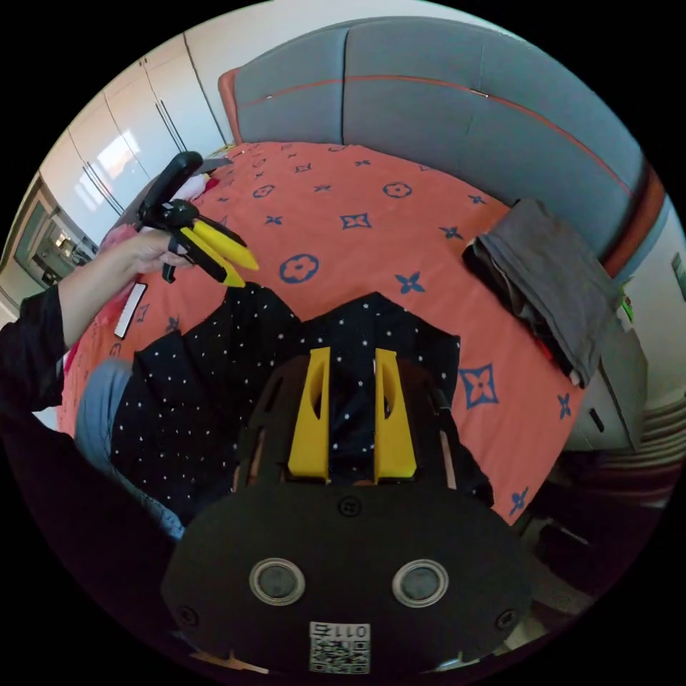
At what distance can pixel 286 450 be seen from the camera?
0.209ft

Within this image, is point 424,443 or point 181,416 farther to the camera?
point 181,416

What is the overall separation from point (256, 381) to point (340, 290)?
0.19 metres

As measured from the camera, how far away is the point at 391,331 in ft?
0.87

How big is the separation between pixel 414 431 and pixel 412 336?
0.689 ft

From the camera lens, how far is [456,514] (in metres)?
0.04

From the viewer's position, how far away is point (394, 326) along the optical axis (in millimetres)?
269

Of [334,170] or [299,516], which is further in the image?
[334,170]

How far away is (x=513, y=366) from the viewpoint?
9.44 inches

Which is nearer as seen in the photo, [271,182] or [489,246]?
[489,246]

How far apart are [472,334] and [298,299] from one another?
11.17 inches

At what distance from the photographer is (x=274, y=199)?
438mm

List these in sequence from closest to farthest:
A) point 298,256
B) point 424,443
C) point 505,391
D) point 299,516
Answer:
point 299,516 < point 424,443 < point 505,391 < point 298,256

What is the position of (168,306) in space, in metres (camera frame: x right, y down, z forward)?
(-0.412, -0.105, 0.362)

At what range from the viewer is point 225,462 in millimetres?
212

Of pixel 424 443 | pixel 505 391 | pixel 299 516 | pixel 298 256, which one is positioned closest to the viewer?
pixel 299 516

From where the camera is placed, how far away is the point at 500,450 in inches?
8.11

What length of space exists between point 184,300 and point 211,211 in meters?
0.39

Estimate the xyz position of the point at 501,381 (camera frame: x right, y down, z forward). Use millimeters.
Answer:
(235, 45, 237)

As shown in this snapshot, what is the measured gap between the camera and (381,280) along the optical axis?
316 mm

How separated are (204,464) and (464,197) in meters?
0.76

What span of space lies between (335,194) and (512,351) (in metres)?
0.51

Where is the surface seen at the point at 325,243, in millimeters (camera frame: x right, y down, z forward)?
(-33, -209, 359)
